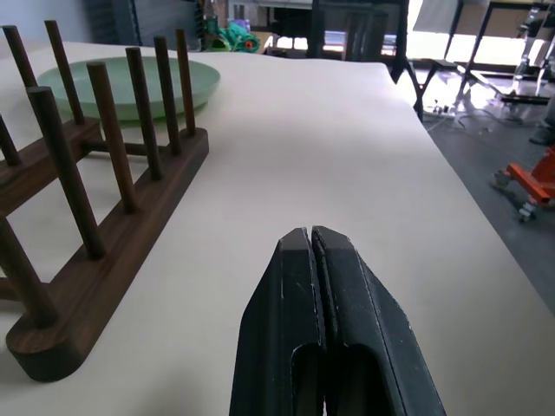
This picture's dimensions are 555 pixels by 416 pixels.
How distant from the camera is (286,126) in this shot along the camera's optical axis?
36.4cm

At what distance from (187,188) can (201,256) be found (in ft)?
0.25

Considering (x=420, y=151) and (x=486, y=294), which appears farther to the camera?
(x=420, y=151)

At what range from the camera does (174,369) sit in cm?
14.1

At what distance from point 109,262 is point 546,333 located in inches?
8.53

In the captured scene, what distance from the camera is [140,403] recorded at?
129 mm

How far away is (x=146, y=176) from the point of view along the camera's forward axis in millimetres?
236

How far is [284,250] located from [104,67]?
0.416 ft

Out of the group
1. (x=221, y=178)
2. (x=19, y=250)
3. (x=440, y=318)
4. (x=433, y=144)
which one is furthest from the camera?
(x=433, y=144)

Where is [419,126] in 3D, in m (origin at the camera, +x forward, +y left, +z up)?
(0.385, -0.161, 0.094)

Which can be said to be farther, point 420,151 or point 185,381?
point 420,151

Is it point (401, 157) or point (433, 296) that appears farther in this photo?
point (401, 157)

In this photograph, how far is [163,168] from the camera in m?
0.25

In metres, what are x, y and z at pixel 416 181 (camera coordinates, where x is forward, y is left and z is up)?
(0.281, -0.115, 0.023)

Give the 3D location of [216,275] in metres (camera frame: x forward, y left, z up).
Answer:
(0.186, 0.033, -0.036)

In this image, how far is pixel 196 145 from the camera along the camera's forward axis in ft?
0.92

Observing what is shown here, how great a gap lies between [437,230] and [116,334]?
20.0 cm

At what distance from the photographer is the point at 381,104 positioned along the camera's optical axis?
0.44 metres

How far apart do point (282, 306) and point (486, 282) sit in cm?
17.3

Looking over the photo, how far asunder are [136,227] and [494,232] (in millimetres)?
230

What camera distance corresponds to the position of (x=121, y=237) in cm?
18.7

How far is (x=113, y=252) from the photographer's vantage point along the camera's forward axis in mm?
176

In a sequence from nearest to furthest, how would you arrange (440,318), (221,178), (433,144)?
(440,318), (221,178), (433,144)
